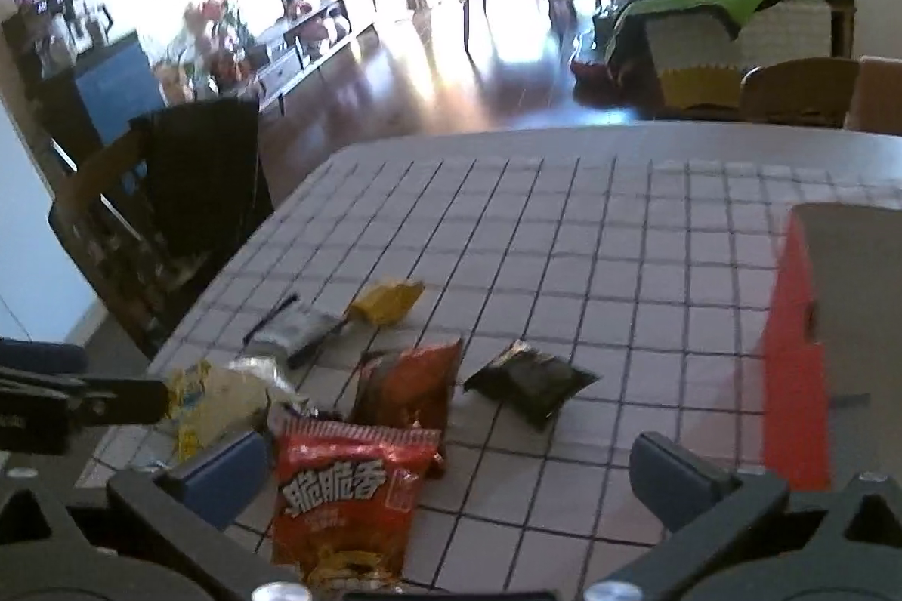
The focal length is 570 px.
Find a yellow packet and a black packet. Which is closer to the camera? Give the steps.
Yellow packet: pixel (384, 303), depth ≈ 43.7 cm
Black packet: pixel (535, 382), depth ≈ 33.6 cm
Depths: 33.6 < 43.7
Answer: black packet
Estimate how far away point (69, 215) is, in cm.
88.8
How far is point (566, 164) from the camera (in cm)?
57.5
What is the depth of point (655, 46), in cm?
171.2
